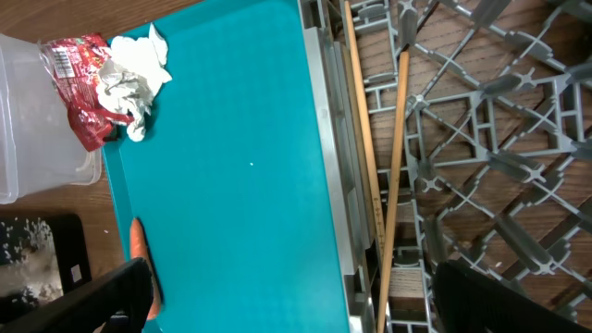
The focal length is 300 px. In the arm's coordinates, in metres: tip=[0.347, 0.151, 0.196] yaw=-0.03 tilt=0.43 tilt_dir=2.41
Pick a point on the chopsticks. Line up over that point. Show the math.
Chopsticks: at (393, 158)
Where the gripper would land: (351, 192)
Offset right in the picture ≈ 0.024 m
Offset up in the picture ≈ 0.019 m
Picture right, in the arm's axes = (cos(yaw), sin(yaw)) = (cos(-0.03), sin(-0.03)) = (1.000, -0.030)
Picture up, in the arm's axes = (-sin(yaw), cos(yaw)) = (0.030, 1.000)
Move = offset right · picture right + offset up · picture up = 0.024 · (1.000, -0.030) + 0.019 · (0.030, 1.000) = (0.025, 0.018) m
Target = tip + move = (0.347, 0.151) + (0.025, 0.018) = (0.372, 0.169) m
Distance to move = √(0.025² + 0.018²) = 0.031 m
Already lined up (within 0.02 m)? 0.031 ≥ 0.02, so no
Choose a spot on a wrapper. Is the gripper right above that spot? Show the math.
Wrapper: at (80, 64)
Where the gripper would land: (351, 192)
Offset right in the picture ≈ -0.333 m
Offset up in the picture ≈ 0.112 m
Picture right, in the arm's axes = (cos(yaw), sin(yaw)) = (cos(-0.03), sin(-0.03)) = (1.000, -0.030)
Picture up, in the arm's axes = (-sin(yaw), cos(yaw)) = (0.030, 1.000)
Move = offset right · picture right + offset up · picture up = -0.333 · (1.000, -0.030) + 0.112 · (0.030, 1.000) = (-0.330, 0.122) m
Target = tip + move = (0.347, 0.151) + (-0.330, 0.122) = (0.017, 0.273) m
Distance to move = √((-0.330)² + 0.122²) = 0.352 m
Lined up (within 0.02 m)? 0.352 ≥ 0.02, so no
